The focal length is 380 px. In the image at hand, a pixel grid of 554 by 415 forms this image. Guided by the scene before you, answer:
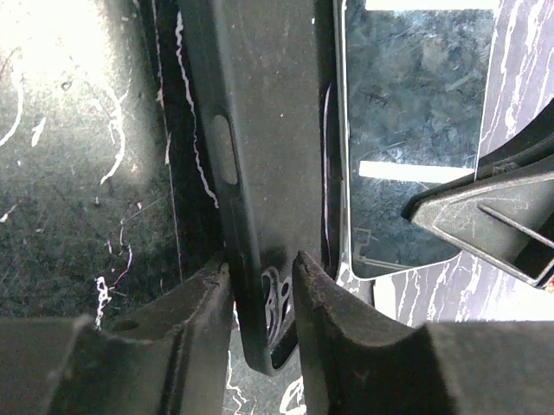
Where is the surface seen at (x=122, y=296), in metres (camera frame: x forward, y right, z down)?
(0.122, -0.051, 0.029)

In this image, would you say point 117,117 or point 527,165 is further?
point 527,165

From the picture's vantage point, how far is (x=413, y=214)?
0.624ft

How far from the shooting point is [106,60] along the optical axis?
9.9cm

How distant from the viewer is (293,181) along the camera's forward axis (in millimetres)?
142

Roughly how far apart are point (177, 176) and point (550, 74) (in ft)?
1.492

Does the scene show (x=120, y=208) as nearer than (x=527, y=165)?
Yes

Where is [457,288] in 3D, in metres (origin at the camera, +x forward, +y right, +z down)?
(0.392, 0.188, 0.085)

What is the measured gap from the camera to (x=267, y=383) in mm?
196

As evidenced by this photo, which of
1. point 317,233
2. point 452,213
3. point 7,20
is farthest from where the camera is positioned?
point 452,213

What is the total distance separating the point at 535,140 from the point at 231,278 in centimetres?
18.6

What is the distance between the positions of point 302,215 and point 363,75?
0.068 m

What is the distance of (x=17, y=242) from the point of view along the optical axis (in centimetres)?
9.6

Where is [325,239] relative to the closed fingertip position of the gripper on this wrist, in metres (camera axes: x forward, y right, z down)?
(0.034, 0.029, -0.003)

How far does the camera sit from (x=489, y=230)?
0.653 ft

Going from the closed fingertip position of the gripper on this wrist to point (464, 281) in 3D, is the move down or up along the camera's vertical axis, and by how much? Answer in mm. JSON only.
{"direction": "down", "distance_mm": 60}

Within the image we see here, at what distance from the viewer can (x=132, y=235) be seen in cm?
11.8

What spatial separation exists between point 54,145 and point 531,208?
21.8cm

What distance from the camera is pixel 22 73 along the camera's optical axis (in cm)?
8.6

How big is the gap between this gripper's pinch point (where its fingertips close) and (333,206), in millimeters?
50

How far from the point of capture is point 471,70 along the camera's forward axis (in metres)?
0.168

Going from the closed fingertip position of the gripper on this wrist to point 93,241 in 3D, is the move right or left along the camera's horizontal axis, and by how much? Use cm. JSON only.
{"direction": "left", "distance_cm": 4.9}

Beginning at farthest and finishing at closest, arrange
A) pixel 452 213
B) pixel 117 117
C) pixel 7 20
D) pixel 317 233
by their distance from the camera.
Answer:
1. pixel 452 213
2. pixel 317 233
3. pixel 117 117
4. pixel 7 20

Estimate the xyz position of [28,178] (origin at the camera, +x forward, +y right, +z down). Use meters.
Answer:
(0.093, -0.063, -0.007)

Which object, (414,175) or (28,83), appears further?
(414,175)

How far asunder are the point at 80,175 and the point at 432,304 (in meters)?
0.332

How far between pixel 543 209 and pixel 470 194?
4.6 centimetres
